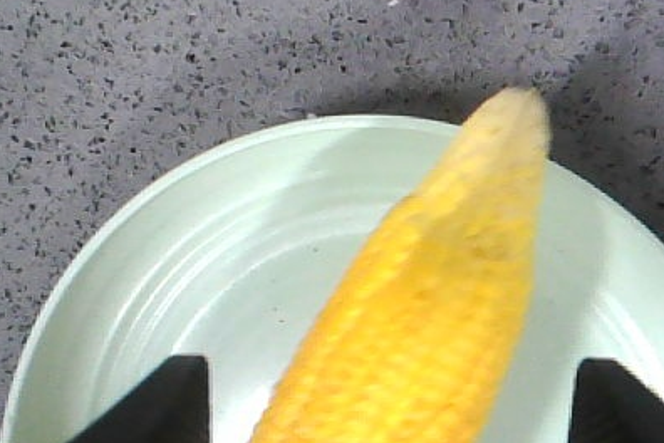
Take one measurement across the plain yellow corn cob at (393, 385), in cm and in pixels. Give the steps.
Actual size ≈ 3.9 cm
Edge pixels: (302, 344), (482, 425)
Apparent size = sqrt((482 - 302)^2 + (425 - 344)^2) = 197 px
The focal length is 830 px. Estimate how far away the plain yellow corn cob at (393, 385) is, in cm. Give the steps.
Distance from the camera = focal length * actual size / apparent size = 830 * 3.9 / 197 = 16.4 cm
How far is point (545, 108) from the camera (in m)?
0.22
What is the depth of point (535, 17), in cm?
21.7
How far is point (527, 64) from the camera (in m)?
0.22
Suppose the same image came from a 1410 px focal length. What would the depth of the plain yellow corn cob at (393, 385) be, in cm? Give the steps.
Distance from the camera = focal length * actual size / apparent size = 1410 * 3.9 / 197 = 27.9 cm
